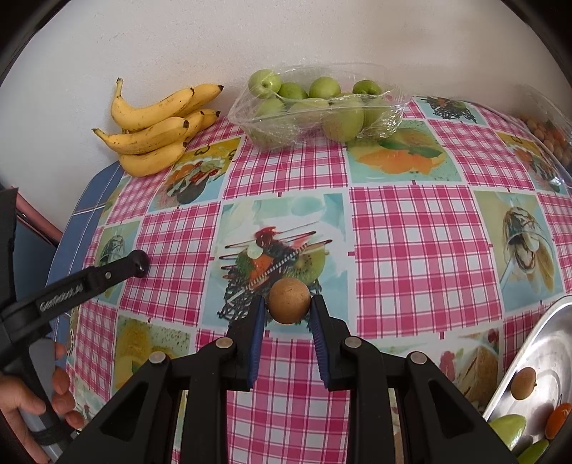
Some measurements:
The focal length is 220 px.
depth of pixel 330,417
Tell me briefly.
10.8 cm from the camera.
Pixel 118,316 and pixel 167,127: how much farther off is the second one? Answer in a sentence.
It's 4.6 cm farther away.
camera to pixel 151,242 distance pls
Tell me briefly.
Looks like 22.1 cm.
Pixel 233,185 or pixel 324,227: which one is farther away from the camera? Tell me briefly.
Pixel 233,185, I'd say.
